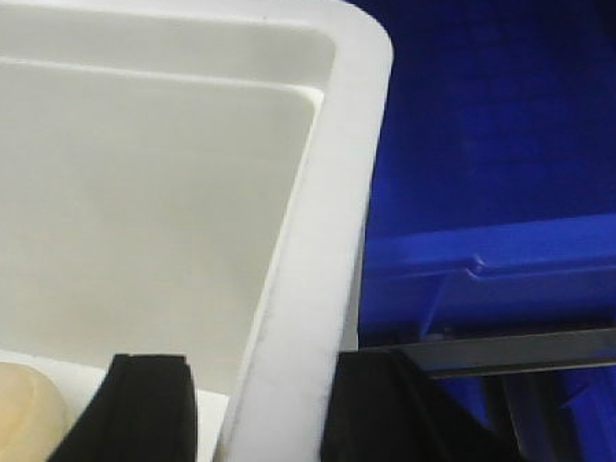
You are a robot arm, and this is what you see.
(1) Could you estimate how far the spot at x=262, y=402 is from the camera? No need to be exact. Reply in plain English.
Solution: The spot at x=262, y=402 sits 11 cm from the camera.
(2) how much further is the spot at x=340, y=113 than the spot at x=280, y=315 from the cam
No need to be exact. Reply in plain English.
Solution: Seen from the camera, the spot at x=340, y=113 lies further off than the spot at x=280, y=315 by about 4 cm.
(3) I'd like to know the distance between the spot at x=280, y=315 and the spot at x=99, y=394. No need to be exact. Reply in plain English.
Solution: The spot at x=280, y=315 and the spot at x=99, y=394 are 3 cm apart.
(4) farther from camera: the spot at x=264, y=143 than the spot at x=463, y=95? (yes/no)
Solution: no
(5) How far do you reckon the spot at x=262, y=402 is from the spot at x=463, y=95? No need to be exact. Reply in plain English.
Solution: The distance from the spot at x=262, y=402 to the spot at x=463, y=95 is 50 cm.
(6) Say whether the spot at x=249, y=117 is located less than 8 cm from the camera that shot this. (yes/no)
Solution: no
(7) What's the z-distance of the spot at x=99, y=394 from the camera? No need to be exact. Reply in plain English.
Solution: Looking through the camera, the spot at x=99, y=394 is about 10 cm away.
